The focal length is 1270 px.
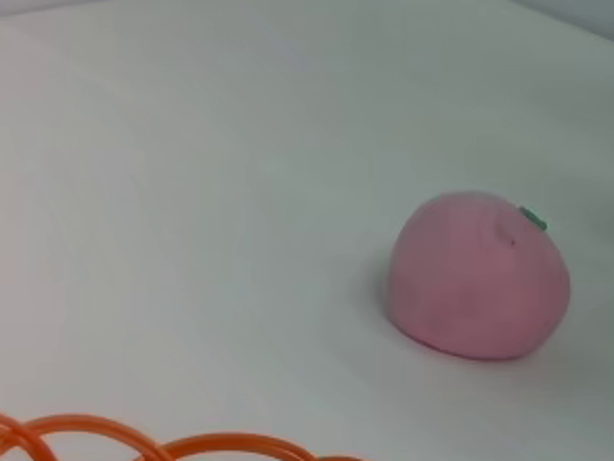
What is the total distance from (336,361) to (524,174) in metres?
0.212

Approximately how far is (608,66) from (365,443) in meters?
0.471

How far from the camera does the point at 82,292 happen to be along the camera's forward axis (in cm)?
40.5

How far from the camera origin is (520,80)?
27.75 inches

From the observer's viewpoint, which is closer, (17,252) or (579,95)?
(17,252)

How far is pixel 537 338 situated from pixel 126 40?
0.909ft

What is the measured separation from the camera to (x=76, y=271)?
1.363 feet

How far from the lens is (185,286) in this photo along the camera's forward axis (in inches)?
16.65

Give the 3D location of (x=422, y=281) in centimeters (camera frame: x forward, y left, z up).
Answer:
(41.3, -3.7, -1.7)

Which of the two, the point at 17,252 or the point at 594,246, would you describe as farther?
the point at 594,246

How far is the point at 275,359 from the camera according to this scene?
39.5 cm

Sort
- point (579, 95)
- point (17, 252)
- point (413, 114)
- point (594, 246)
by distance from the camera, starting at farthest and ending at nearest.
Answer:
point (579, 95) → point (413, 114) → point (594, 246) → point (17, 252)

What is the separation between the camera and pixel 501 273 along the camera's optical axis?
40.4cm

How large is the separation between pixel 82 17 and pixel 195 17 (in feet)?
0.216

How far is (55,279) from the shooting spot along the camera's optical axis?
1.338 feet

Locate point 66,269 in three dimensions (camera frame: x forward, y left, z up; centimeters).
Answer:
(41.5, 7.6, -1.2)

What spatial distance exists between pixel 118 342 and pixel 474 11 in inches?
19.23

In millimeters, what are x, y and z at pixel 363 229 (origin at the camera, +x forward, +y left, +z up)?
(491, -22, 0)

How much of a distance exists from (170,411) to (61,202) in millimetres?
121

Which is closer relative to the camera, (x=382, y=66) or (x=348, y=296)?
(x=348, y=296)

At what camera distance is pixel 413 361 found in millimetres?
412

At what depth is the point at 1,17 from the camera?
59.4cm

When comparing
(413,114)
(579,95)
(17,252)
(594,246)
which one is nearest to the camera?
(17,252)
